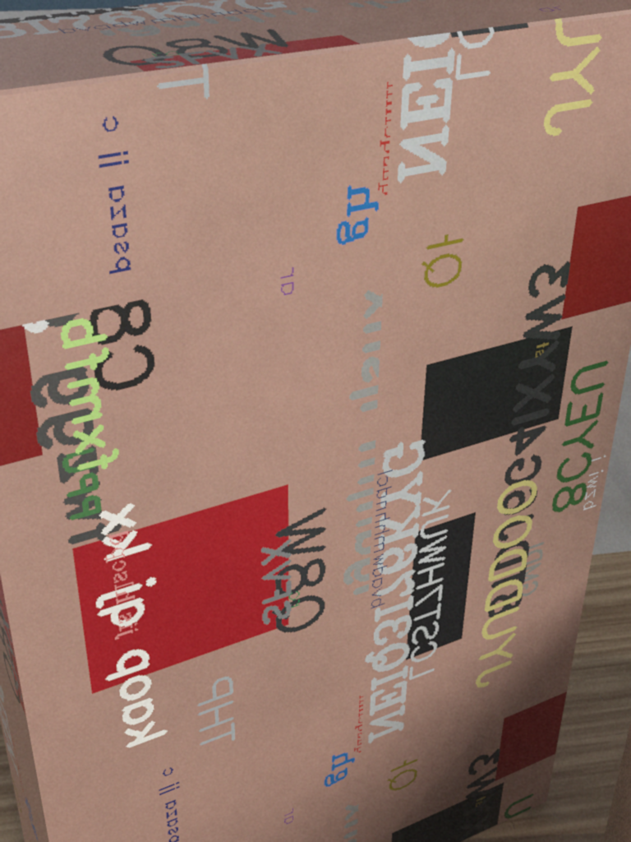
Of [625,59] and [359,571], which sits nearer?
[625,59]

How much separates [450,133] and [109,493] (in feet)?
0.376

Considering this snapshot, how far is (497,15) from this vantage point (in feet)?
0.857

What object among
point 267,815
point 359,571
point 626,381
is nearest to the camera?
point 359,571

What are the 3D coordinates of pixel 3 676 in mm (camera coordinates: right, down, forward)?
(-86, 70, 312)

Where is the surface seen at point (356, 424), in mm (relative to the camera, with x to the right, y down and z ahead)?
(11, 1, 290)

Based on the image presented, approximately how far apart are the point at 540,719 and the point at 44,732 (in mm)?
188

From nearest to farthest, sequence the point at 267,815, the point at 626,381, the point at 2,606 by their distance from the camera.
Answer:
the point at 2,606 → the point at 267,815 → the point at 626,381

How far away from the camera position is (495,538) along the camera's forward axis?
340 millimetres

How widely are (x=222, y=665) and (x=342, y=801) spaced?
0.089 meters

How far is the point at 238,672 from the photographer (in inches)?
12.40

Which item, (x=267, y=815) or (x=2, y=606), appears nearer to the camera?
(x=2, y=606)

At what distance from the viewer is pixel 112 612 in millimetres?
282

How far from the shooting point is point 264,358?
266mm

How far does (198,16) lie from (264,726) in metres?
0.197

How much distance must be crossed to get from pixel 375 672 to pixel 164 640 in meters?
0.078

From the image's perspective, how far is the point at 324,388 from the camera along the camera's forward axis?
0.915ft

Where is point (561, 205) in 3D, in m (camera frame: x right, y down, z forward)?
(0.062, -0.055, 0.287)

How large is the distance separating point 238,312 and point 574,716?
289mm

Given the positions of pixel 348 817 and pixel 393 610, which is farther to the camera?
pixel 348 817

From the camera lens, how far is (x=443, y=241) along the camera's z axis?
274mm

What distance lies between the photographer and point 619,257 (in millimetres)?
306

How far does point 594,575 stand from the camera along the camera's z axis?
0.546m
